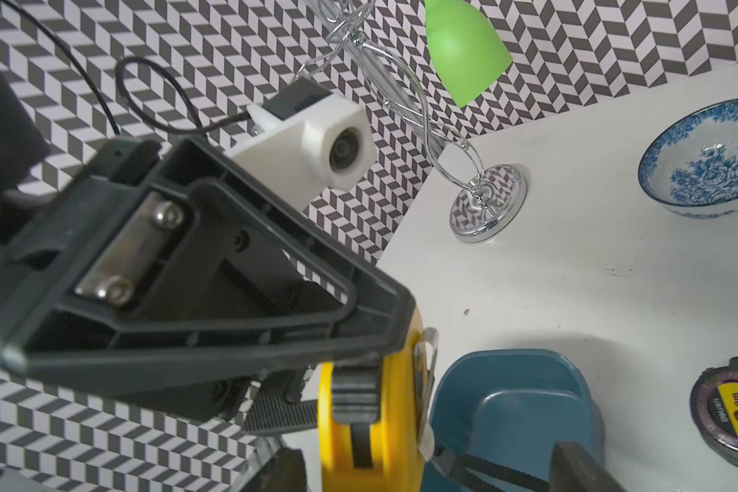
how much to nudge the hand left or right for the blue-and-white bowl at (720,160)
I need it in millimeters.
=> Right by 309 millimeters.
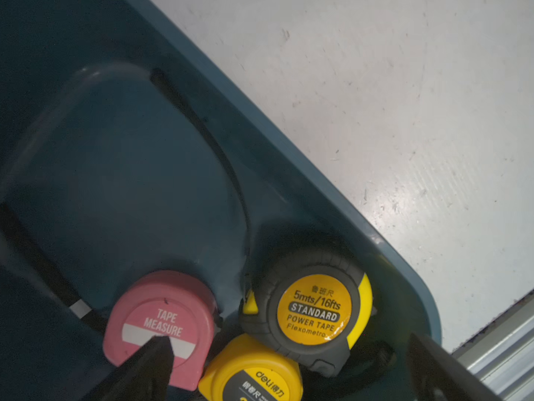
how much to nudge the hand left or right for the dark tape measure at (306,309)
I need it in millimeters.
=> Right by 18 millimeters.
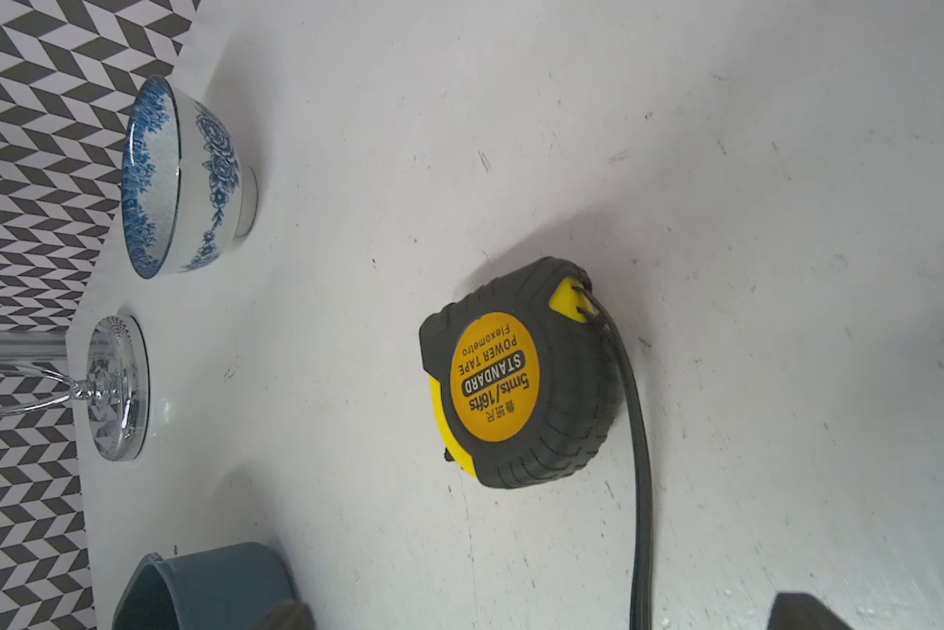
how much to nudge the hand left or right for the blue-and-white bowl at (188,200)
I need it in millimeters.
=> Left by 197 millimeters.
